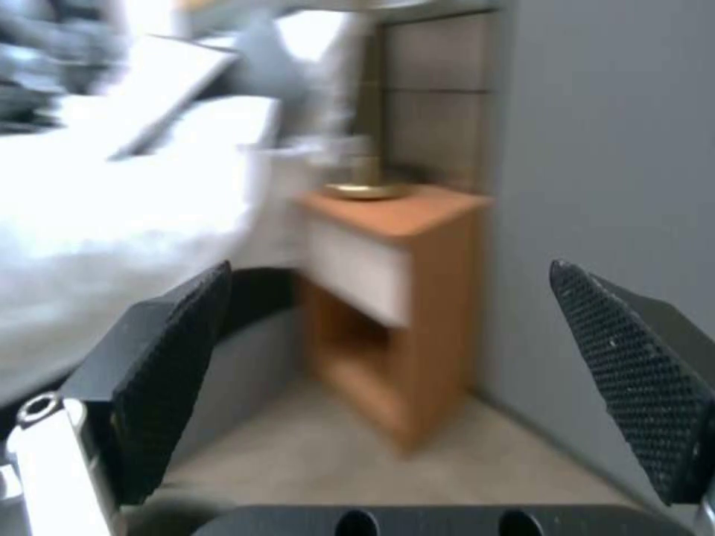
**Question:** Camera distance of the spot at (x=296, y=257) in mm? Answer in a sentence.
**Answer:** It's roughly 1031 millimetres from the lens.

**Question:** Checking: how far is the spot at (x=340, y=430) from the spot at (x=696, y=309) in mm? Tell me briefly.
**Answer:** Close to 794 millimetres.

**Question:** Depth to the spot at (x=696, y=309), please. [mm] Answer in a sentence.
**Answer:** The depth is 635 millimetres.

**Question:** The spot at (x=18, y=216) or the spot at (x=360, y=385): which one is farther away from the camera? Answer in a sentence.
**Answer:** The spot at (x=360, y=385) sits farther back.

**Question:** Tell me which of the spot at (x=340, y=430) and the spot at (x=371, y=295) is more distant from the lens. Answer in a sentence.
**Answer:** The spot at (x=340, y=430), it's more distant.

**Question:** I want to know how far the spot at (x=36, y=267) is from the camera. [mm] Tell me briefly.
**Answer:** Roughly 598 millimetres from the viewpoint.

**Question:** From the spot at (x=371, y=295), how far is the spot at (x=360, y=385) in mm? Tell me briefly.
**Answer:** Around 286 millimetres, point to point.

**Question:** Measure the spot at (x=18, y=216) to the spot at (x=36, y=267), straight line. [mm] Answer in a sentence.
**Answer:** They're about 66 millimetres apart.

